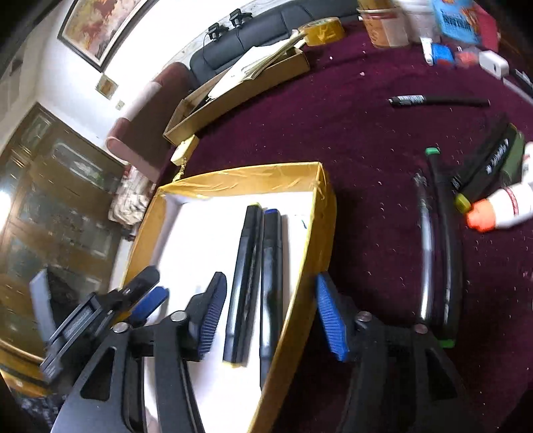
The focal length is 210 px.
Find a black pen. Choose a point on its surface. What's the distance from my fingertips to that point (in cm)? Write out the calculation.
Where the fingertips would meet: pixel (269, 281), depth ≈ 12.9 cm
Black pen: pixel (270, 326), depth ≈ 13.1 cm
Ahead = object depth − fingertip depth = 13.1 − 12.9 = 0.2 cm
Right of the fingertips ≈ 0.1 cm
Down from the fingertips ≈ 3.4 cm
Straight-line distance = √(ahead² + right² + down²) = √(0.2² + 0.1² + 3.4²) = 3.4 cm
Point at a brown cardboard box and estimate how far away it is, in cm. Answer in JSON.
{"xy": [184, 125], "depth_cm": 32.9}
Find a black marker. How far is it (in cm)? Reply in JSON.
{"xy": [408, 100], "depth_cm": 15.0}
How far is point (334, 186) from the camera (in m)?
0.169
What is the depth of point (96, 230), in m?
2.145
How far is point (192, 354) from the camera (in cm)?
6.4
